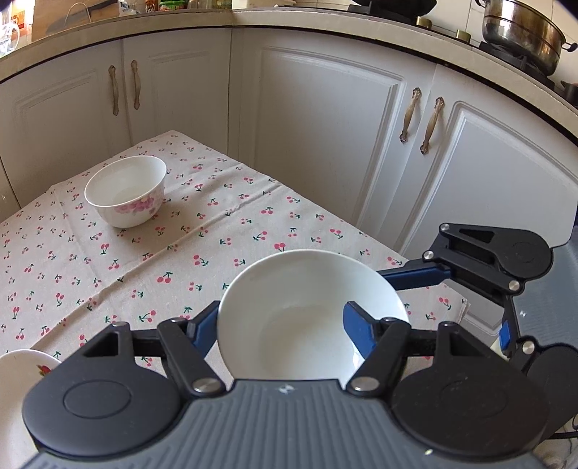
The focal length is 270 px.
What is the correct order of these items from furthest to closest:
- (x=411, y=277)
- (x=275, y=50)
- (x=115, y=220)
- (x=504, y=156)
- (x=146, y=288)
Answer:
1. (x=275, y=50)
2. (x=504, y=156)
3. (x=115, y=220)
4. (x=146, y=288)
5. (x=411, y=277)

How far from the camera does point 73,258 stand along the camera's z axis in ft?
0.820

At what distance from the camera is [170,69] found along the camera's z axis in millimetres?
598

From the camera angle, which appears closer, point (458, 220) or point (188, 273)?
point (188, 273)

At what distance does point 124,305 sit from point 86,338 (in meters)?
0.054

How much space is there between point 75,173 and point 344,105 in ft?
2.409

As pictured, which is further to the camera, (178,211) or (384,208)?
(384,208)

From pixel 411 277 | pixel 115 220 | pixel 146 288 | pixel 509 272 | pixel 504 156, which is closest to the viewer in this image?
pixel 509 272

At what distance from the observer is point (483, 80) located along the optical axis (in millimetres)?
355

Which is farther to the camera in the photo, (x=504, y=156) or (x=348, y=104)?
(x=348, y=104)

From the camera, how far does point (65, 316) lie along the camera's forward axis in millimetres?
195

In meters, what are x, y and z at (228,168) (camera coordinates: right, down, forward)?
(-0.090, -0.116, 0.403)

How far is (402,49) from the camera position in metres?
0.431

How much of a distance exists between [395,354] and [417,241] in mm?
686

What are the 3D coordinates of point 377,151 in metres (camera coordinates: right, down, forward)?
(0.232, -0.234, 0.632)

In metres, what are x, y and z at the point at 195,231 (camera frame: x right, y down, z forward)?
(-0.104, -0.013, 0.298)

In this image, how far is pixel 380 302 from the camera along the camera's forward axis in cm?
15.6

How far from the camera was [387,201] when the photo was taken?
26.82 inches

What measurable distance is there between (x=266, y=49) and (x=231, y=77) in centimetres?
19.0

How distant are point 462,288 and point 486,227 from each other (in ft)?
2.109

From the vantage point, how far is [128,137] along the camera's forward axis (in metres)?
0.626

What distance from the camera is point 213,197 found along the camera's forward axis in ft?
1.153

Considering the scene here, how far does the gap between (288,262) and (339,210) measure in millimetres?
680
